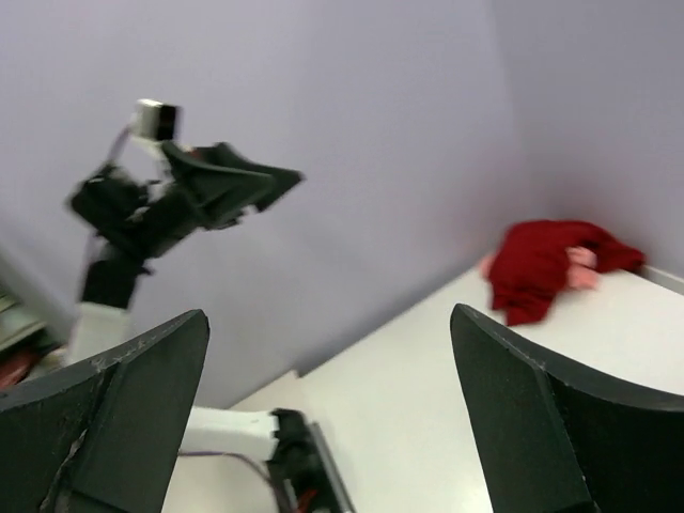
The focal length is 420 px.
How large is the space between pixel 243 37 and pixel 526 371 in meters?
0.786

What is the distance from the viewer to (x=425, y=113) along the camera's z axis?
2.900ft

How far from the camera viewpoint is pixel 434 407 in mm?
771

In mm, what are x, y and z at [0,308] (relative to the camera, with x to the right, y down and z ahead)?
(-1336, 189, 1624)

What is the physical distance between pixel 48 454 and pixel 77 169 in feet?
2.607

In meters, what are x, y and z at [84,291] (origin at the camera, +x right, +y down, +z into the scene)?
(-0.308, 0.037, 0.497)

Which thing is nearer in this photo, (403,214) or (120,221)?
(120,221)

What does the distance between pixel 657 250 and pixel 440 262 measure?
17.19 inches

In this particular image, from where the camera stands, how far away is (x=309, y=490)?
72.6 centimetres

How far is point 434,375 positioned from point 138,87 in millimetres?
748

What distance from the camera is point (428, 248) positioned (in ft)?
3.320

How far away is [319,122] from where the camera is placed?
32.34 inches

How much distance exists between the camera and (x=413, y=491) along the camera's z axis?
2.189 ft

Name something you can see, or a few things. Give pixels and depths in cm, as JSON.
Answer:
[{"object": "red t-shirt", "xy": [552, 261], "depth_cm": 80.5}]

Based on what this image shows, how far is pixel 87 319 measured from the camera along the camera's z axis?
1.656 ft

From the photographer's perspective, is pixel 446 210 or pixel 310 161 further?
pixel 446 210

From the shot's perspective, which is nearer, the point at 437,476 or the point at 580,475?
the point at 580,475

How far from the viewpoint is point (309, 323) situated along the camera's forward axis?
38.93 inches
